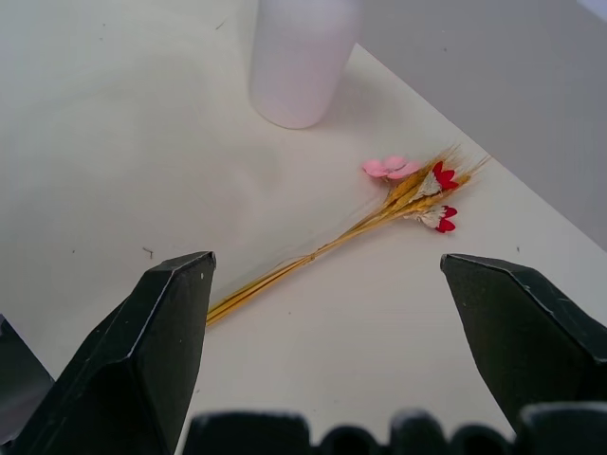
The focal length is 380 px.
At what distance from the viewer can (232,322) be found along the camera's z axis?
0.254 metres

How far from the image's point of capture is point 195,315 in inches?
3.42

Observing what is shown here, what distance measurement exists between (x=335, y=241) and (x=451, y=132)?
0.654ft

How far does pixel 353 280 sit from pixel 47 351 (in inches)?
8.13

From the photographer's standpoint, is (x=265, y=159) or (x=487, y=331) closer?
(x=487, y=331)

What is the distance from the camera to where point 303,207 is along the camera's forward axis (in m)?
0.309

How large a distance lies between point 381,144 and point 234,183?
0.150m

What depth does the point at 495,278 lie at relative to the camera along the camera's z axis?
8.0cm

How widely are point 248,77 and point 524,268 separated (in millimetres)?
330

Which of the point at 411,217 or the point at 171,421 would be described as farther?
the point at 411,217

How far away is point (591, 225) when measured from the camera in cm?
40.0

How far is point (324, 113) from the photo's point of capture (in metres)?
0.351

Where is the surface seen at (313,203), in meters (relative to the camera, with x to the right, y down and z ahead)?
(0.012, -0.019, 0.313)

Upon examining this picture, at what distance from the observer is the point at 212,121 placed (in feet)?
1.062

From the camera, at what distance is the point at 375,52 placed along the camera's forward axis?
42.4 centimetres

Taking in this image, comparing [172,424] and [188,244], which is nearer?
[172,424]

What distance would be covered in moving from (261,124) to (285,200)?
0.258ft

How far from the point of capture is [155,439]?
0.205 ft

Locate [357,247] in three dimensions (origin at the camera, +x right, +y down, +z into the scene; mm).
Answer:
(47, 18, 304)

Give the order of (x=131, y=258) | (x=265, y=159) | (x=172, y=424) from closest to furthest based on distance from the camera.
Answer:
(x=172, y=424) → (x=131, y=258) → (x=265, y=159)

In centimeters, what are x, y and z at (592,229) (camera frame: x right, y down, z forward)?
(31.3, 0.4, 39.8)

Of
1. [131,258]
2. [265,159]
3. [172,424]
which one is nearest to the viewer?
[172,424]

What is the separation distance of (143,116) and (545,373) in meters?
0.318
